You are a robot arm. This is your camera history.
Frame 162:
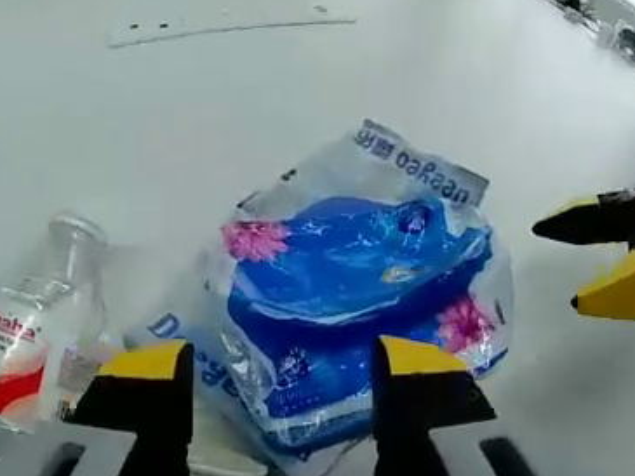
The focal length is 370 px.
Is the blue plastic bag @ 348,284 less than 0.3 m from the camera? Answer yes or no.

Yes.

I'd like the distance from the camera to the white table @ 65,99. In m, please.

0.24

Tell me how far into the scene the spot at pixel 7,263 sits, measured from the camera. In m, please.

0.16

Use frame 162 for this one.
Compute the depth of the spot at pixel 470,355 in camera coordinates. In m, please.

0.17

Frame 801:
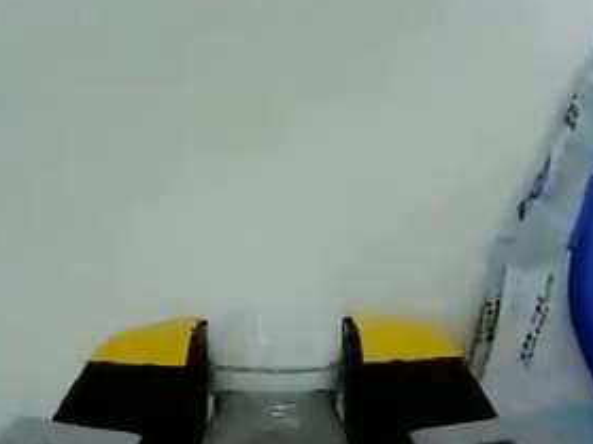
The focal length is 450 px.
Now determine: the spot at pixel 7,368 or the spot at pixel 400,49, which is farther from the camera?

spot at pixel 400,49

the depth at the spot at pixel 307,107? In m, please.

0.15

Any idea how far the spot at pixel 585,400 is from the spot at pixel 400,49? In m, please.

0.15

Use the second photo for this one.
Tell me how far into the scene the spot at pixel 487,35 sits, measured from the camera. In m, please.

0.17

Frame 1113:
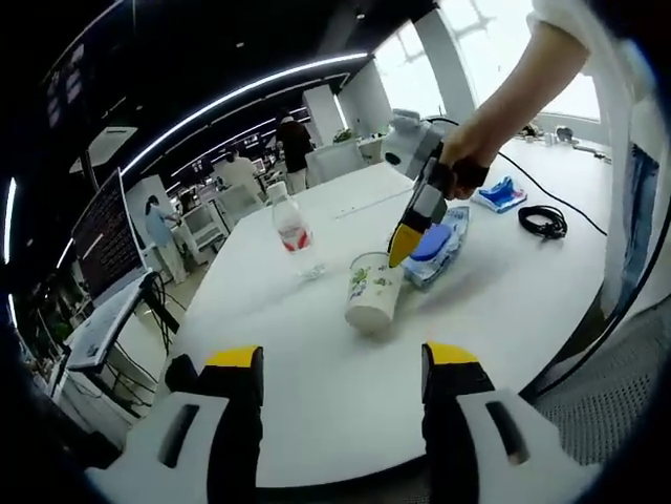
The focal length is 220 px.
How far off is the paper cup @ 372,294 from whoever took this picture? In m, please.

0.23

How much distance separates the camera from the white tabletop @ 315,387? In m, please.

0.21

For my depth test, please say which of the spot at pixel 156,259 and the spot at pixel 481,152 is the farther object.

spot at pixel 156,259

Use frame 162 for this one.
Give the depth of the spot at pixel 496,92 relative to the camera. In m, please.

0.36

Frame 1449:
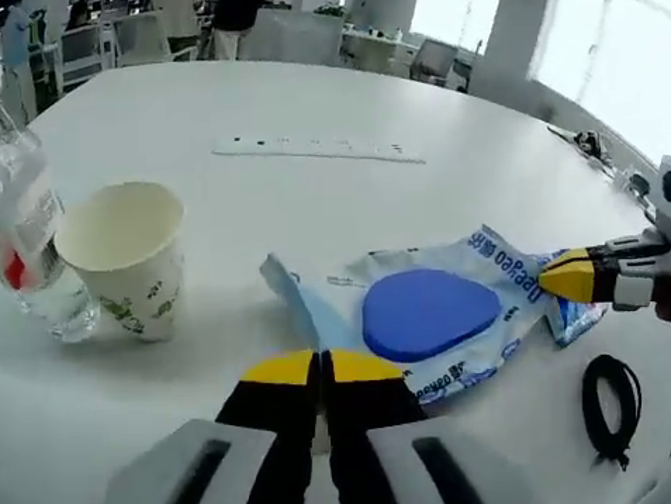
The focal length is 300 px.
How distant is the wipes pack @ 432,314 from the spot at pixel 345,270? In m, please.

0.07

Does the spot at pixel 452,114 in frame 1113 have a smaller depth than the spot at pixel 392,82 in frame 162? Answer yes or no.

No.

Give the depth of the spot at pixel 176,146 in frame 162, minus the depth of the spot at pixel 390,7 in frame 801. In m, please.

0.07

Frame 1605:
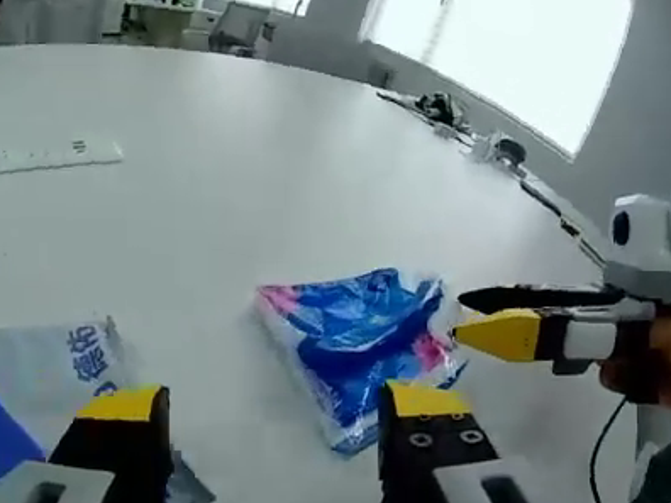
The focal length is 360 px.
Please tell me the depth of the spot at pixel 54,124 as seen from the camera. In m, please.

0.28

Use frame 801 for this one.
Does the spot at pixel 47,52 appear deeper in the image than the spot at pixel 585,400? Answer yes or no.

Yes.

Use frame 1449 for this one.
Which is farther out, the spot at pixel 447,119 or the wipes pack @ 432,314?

spot at pixel 447,119

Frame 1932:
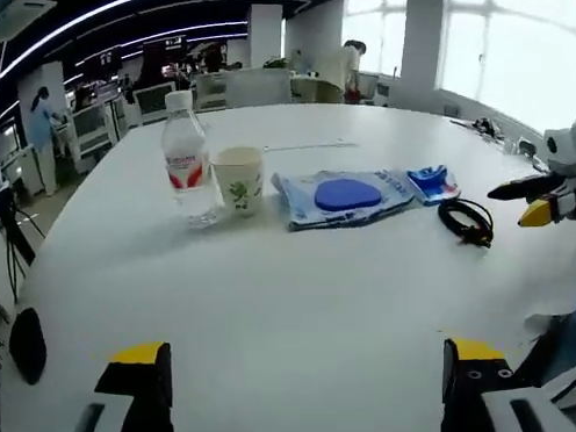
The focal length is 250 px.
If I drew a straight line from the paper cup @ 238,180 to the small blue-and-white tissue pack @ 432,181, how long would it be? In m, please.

0.35

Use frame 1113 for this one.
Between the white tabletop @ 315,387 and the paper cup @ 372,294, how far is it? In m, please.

0.12

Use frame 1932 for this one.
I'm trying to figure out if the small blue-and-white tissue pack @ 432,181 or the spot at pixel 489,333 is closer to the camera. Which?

spot at pixel 489,333

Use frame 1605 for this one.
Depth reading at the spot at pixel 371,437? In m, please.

0.17

